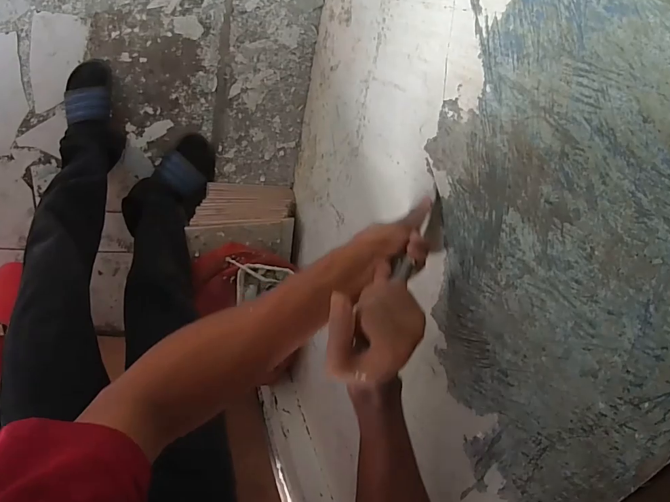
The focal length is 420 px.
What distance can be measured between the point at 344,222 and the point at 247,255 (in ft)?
0.776

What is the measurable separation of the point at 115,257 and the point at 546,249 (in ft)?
3.307

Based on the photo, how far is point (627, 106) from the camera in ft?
0.744

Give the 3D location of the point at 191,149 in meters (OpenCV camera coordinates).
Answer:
(-0.326, -0.228, 0.890)

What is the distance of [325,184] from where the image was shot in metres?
0.776

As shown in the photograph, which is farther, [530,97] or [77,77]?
[77,77]

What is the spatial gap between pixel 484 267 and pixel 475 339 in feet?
0.243

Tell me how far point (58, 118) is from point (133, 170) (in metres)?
0.221

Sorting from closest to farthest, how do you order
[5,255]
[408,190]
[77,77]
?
[408,190] → [77,77] → [5,255]

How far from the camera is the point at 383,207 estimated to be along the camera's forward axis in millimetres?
569

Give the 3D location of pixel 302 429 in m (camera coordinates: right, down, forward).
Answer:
(-0.070, 0.411, 0.895)

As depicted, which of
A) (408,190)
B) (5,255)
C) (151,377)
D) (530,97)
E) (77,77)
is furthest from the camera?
(5,255)

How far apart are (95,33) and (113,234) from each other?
49.2 centimetres

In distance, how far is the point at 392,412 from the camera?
1.177ft

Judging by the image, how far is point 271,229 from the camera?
0.856 m

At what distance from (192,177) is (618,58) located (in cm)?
83.5

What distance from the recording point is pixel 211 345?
294mm

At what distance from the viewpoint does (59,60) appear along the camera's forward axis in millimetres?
672

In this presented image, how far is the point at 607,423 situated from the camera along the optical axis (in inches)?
9.79

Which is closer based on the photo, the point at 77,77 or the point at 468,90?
the point at 468,90

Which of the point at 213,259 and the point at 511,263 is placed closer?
the point at 511,263

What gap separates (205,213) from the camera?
2.777 feet

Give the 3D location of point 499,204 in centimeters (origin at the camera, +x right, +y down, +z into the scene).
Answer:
(15.2, -4.1, 36.2)
